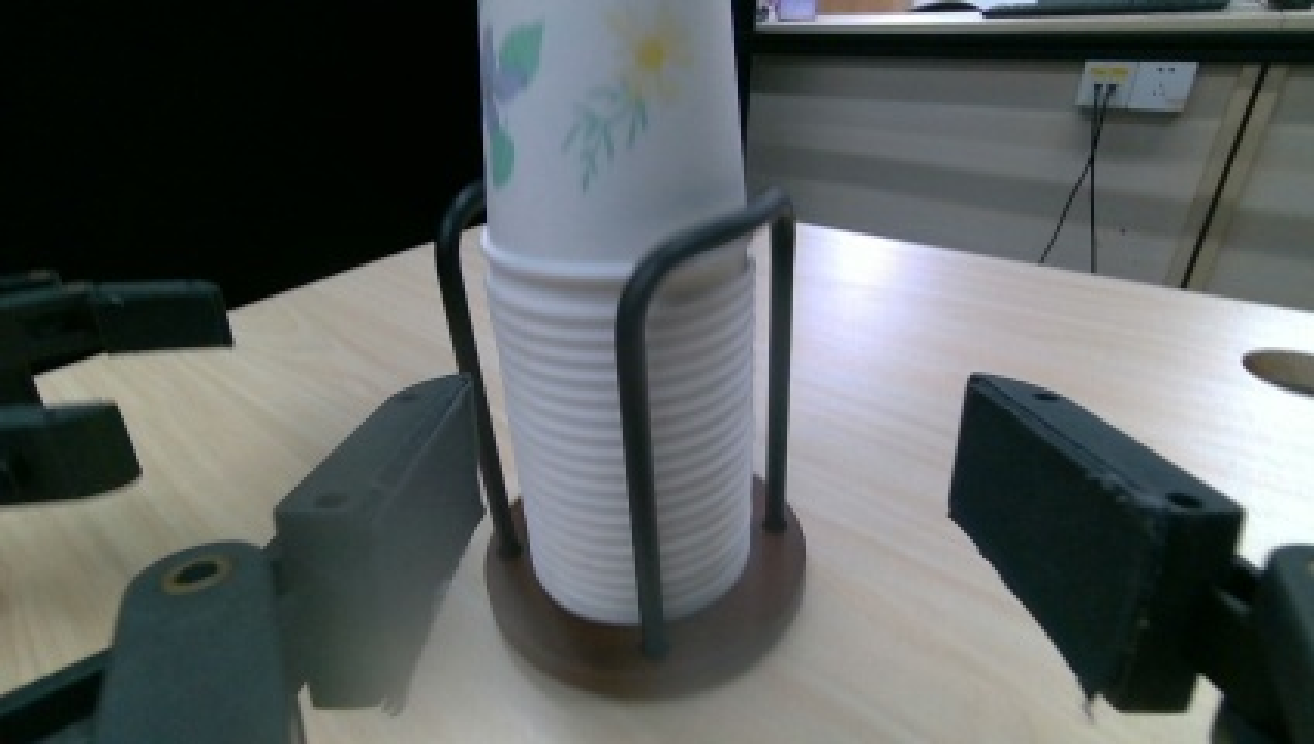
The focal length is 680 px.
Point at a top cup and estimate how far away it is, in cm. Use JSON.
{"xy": [615, 156], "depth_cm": 14.1}
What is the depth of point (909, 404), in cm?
31.1
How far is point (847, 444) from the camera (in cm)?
28.7
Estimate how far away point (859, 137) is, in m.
1.59
